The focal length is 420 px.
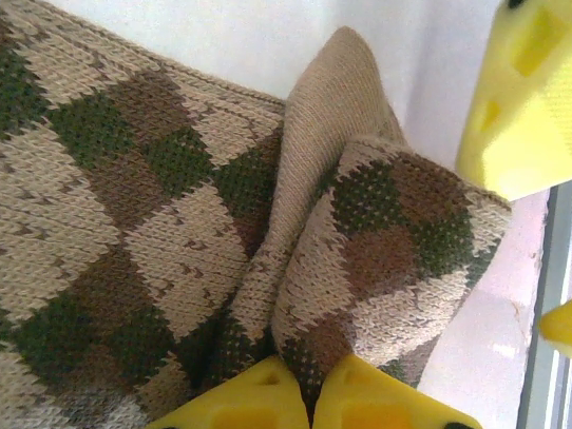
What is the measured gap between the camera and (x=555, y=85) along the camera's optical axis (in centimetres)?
7.0

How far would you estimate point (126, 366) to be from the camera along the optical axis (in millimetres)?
79

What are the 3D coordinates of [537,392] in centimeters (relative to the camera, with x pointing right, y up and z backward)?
(12.3, -8.7, -19.2)

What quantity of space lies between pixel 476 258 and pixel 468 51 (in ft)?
0.36

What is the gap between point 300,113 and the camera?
9.1cm

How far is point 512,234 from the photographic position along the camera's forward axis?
0.17m

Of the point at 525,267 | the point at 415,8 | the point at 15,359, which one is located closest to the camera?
the point at 15,359

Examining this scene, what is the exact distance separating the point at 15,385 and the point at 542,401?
21.7 cm

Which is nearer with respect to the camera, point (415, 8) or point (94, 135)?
point (94, 135)

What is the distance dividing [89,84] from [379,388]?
0.08 meters

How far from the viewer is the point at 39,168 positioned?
0.07m

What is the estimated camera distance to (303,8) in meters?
0.11

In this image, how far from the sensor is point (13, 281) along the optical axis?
0.07 metres

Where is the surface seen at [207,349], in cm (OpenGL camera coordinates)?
(-1.7, -2.9, -8.8)

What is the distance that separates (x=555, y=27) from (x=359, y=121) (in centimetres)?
4.1

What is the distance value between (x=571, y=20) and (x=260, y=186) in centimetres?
6.6

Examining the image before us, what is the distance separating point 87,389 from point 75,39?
6.3 centimetres

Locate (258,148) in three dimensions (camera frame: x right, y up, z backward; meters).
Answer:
(-0.006, 0.015, -0.095)

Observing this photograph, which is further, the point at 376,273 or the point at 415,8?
the point at 415,8

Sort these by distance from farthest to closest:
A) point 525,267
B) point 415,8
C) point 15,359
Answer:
point 525,267, point 415,8, point 15,359

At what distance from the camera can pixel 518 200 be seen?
6.84 inches

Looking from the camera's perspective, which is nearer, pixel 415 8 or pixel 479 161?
pixel 479 161

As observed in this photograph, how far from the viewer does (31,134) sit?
72mm
